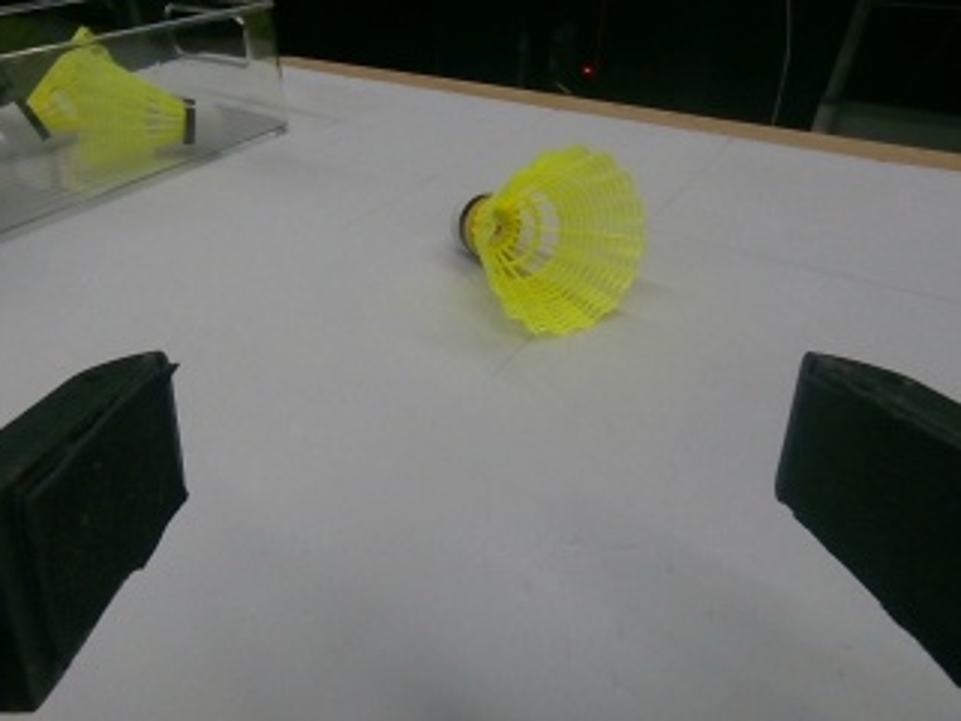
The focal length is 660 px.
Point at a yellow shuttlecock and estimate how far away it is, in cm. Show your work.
Pixel: (551, 232)
Edges: (520, 172), (610, 310)
Size in pixels = √((610 − 520)² + (310 − 172)²) = 165 px
Actual size ≈ 6.1 cm
Distance from the camera = focal length × actual size ÷ size in pixels = 660 × 6.1 ÷ 165 = 24.4 cm
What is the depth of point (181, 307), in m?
0.26
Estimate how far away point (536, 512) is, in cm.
17.4
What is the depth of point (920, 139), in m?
1.34
